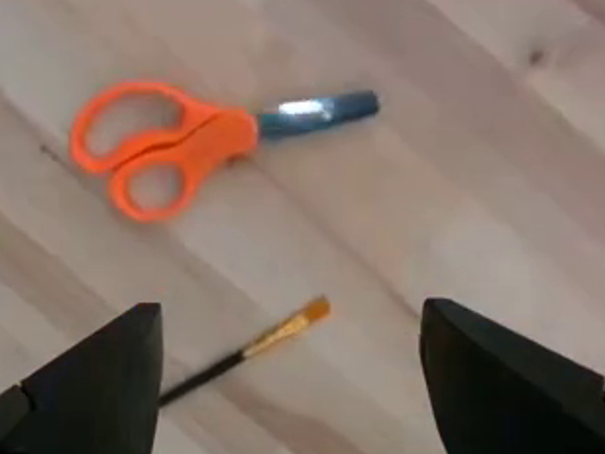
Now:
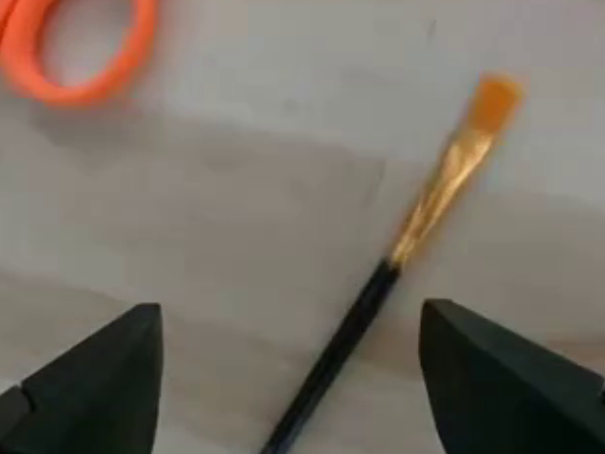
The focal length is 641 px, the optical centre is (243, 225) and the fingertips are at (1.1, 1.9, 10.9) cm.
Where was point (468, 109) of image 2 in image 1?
[306, 305]
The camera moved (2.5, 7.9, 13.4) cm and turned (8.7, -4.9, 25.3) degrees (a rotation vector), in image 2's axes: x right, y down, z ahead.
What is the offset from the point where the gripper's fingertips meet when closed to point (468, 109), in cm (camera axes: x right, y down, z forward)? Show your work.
Match in image 1: (306, 305)
Lens distortion: small
Corrected for the turn = (306, 305) rotated by (-8.7, 4.9, -25.3) degrees = (414, 356)
Parallax in y = 356 - 109 = 247 px
Pixels from centre = 356 - 225 = 131 px
Depth = (focal length × move down - pixels from centre × move ahead) / parallax = (641 × 7.9 - 131 × 13.4) / 247 = (5063.9 - 1755.4) / 247 = 3308.5 / 247 = 13.4 cm
Right of the camera = (x - centre x) × depth / focal length = (468 - 243) × 13.4 / 641 = 4.7 cm
Down from the camera = (y - centre y) × depth / focal length = (109 - 225) × 13.4 / 641 = -2.4 cm
Offset = (right, down, depth) - fingertips = (4.7, -2.4, 13.4) - (1.1, 1.9, 10.9) = (3.6, -4.3, 2.5) cm
Would closing now pinch that exact spot? no
